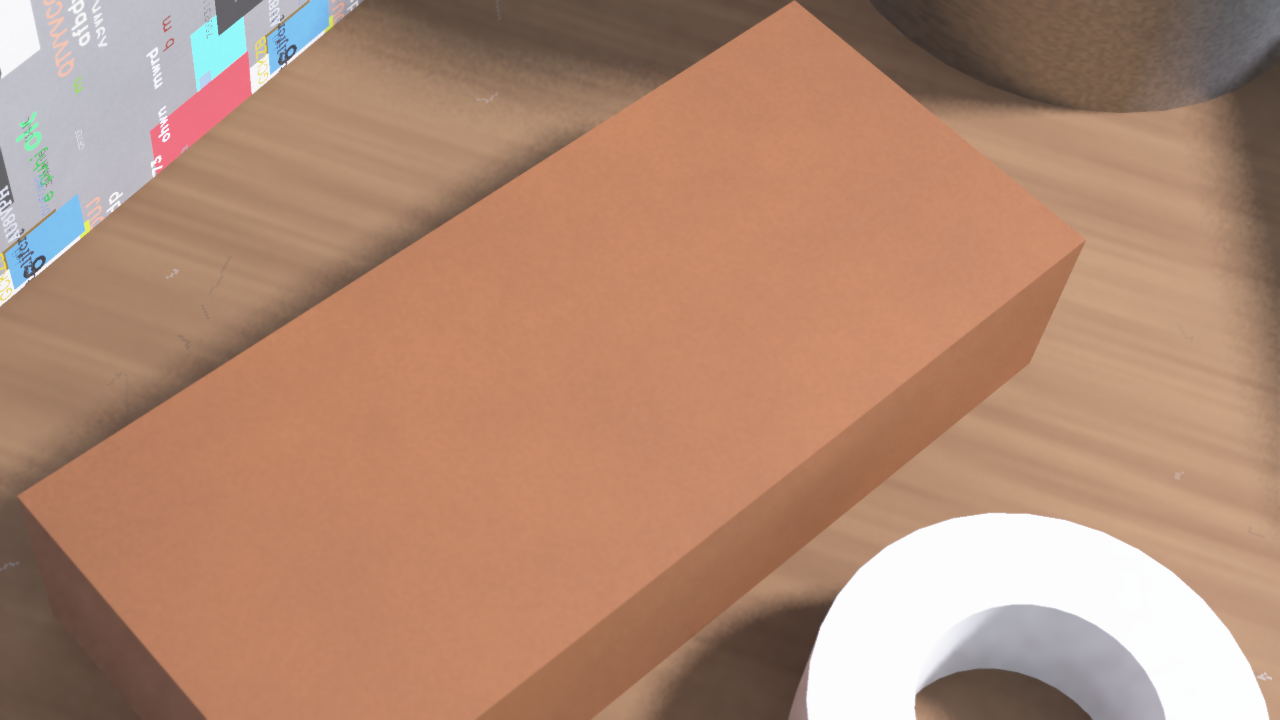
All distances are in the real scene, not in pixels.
As the crow flies, pixel (1251, 330) to pixel (121, 415) is 6.7 inches.
The camera's distance to pixel (1251, 330) is greater than its distance to pixel (390, 332) by 2.1 inches.
From pixel (839, 146) to pixel (390, 332) it is 2.8 inches.
The depth of pixel (880, 314) is 10.6 inches.
The distance from the camera to pixel (1177, 680) is 10.0 inches.
